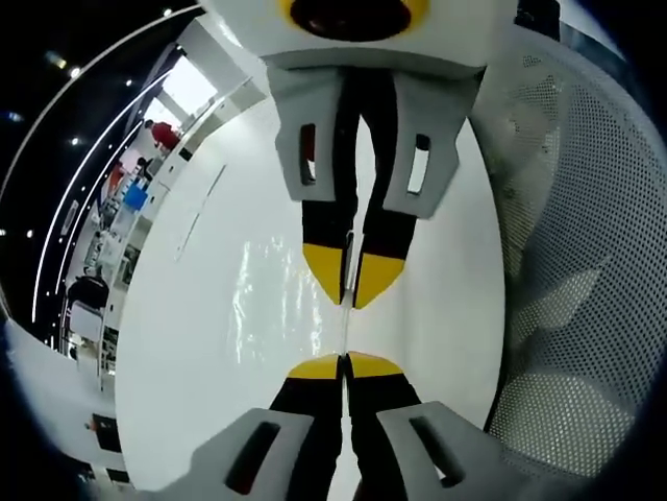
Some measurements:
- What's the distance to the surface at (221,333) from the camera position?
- 10.2 inches
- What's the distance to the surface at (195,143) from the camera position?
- 92.6 inches
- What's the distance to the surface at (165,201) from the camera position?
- 31.9 inches
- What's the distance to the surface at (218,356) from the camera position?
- 9.6 inches
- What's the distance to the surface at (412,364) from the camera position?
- 6.1 inches
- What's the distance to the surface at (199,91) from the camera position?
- 125.6 inches
